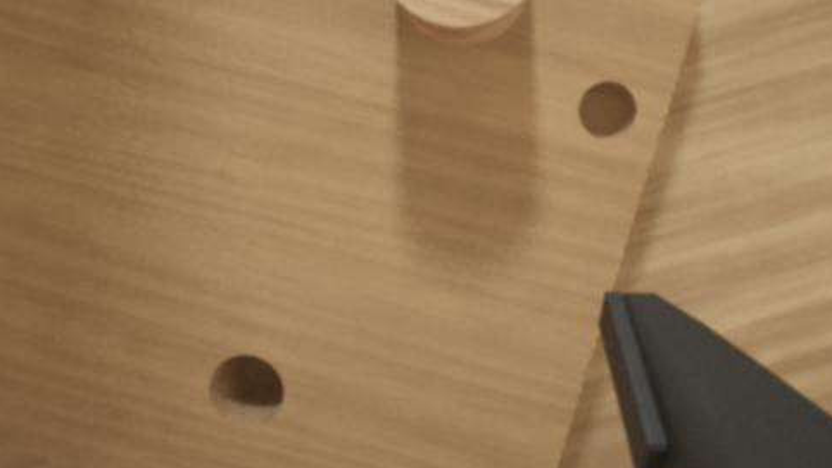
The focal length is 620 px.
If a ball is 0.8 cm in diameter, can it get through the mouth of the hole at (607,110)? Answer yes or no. yes
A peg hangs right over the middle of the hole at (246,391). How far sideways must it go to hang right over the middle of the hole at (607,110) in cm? 11.5
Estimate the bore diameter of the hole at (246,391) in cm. 1.9
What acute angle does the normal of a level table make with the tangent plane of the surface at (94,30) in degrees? 90
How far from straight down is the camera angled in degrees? 12
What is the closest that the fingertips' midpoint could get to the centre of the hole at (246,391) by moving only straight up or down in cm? 5.2
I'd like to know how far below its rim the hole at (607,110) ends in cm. 0.9
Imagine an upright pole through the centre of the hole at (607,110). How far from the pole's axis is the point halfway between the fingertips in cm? 6.8
